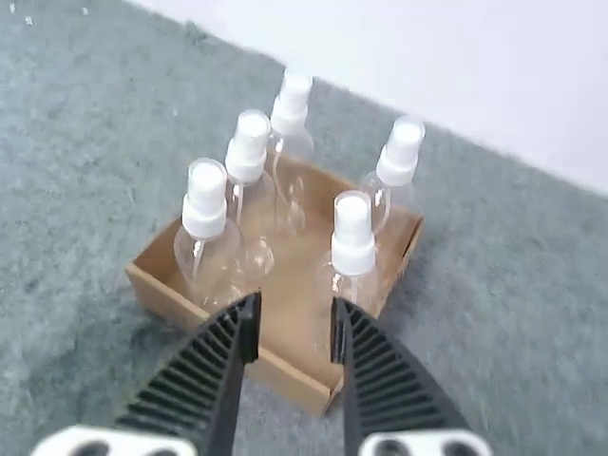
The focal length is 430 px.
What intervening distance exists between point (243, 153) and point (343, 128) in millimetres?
254

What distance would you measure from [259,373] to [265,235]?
0.416 ft

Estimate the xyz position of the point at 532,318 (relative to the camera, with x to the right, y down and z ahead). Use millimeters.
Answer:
(172, 70, 336)

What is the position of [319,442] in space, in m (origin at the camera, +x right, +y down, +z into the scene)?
(0.004, 0.136, 0.274)

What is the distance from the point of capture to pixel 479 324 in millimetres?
330

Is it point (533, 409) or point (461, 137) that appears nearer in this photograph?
point (533, 409)

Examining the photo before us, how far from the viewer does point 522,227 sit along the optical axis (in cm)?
39.3

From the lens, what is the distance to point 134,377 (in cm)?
29.3

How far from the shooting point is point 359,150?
0.45 m

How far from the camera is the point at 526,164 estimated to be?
445 mm

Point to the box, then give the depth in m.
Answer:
(157, 286), 0.277 m

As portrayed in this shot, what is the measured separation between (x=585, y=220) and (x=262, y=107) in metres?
0.35

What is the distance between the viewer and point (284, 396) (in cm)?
29.0

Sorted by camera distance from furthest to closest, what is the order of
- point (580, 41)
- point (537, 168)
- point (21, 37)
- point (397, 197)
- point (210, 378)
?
point (21, 37) → point (537, 168) → point (580, 41) → point (397, 197) → point (210, 378)

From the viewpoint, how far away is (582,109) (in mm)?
384

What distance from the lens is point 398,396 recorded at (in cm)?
8.9

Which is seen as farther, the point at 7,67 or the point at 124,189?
the point at 7,67

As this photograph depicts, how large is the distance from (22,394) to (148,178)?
205mm
